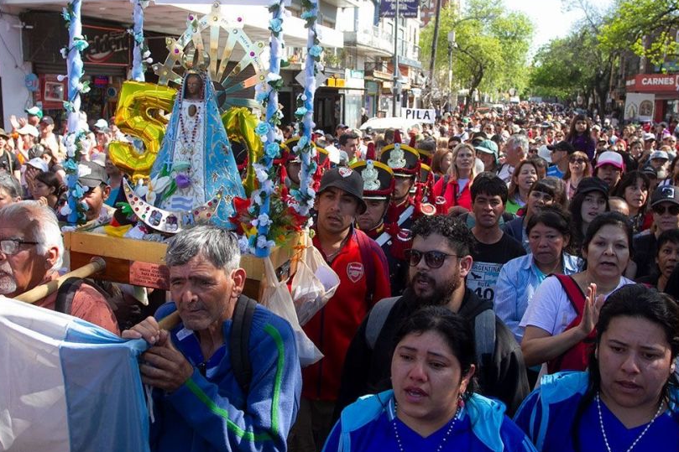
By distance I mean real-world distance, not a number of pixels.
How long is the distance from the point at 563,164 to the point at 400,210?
3.85 meters

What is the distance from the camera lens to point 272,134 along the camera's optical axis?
3.35 meters

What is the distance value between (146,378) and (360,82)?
29103 millimetres

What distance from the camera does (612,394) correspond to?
2263 mm

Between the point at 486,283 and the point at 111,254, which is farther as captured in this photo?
the point at 486,283

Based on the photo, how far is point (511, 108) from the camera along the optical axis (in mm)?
57690

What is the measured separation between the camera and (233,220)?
3434mm

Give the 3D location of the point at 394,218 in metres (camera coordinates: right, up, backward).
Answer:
(0.46, 0.06, -5.53)

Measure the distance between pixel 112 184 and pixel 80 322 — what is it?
13.7ft

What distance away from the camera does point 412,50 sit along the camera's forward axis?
167 ft

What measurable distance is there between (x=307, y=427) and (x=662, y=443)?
2.05m

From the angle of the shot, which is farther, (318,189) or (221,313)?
(318,189)

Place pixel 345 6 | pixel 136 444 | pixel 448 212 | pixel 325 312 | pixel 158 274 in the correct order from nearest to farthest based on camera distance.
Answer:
pixel 136 444 < pixel 158 274 < pixel 325 312 < pixel 448 212 < pixel 345 6

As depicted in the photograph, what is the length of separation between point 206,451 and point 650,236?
3966 mm

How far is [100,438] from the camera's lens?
212cm

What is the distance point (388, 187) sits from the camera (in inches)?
208

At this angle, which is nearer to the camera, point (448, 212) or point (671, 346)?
point (671, 346)

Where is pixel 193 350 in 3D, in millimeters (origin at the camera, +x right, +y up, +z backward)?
(-524, -448, -2402)

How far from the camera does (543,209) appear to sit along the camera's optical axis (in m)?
4.28

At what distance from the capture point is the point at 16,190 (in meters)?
4.81

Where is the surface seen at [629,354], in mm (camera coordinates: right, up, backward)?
(957, -423, -2229)

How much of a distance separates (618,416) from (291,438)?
6.49ft

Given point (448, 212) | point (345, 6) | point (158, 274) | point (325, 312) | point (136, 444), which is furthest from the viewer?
point (345, 6)
